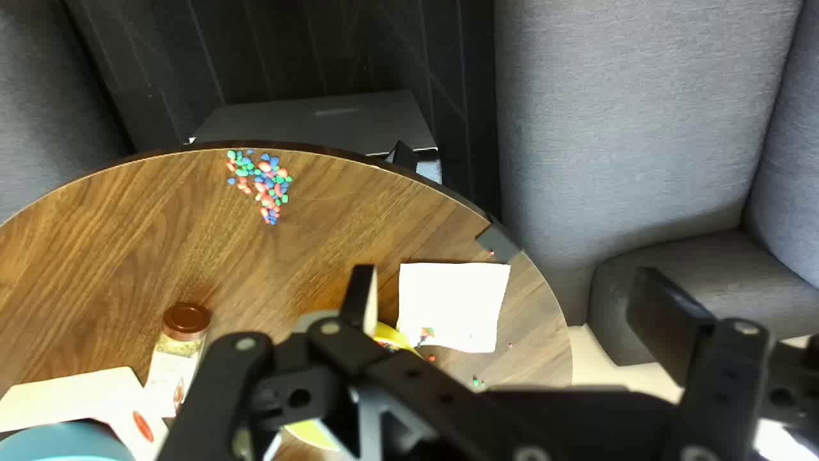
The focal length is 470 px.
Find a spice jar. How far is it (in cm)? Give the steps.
Position in the image: (186, 319)
Endpoints: (159, 414), (191, 304)
Size in pixels = sqrt((191 - 159)**2 + (414 - 304)**2) = 115 px
True size ~ 11.2 cm
Depth = focal length * true size / size in pixels = 470 * 11.2 / 115 = 45.8 cm
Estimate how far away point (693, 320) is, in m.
0.125
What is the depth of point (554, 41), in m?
1.020
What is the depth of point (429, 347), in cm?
57.1
